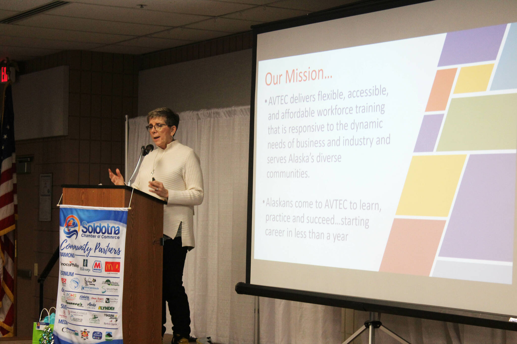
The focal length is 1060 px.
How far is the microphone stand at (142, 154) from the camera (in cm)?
655.9
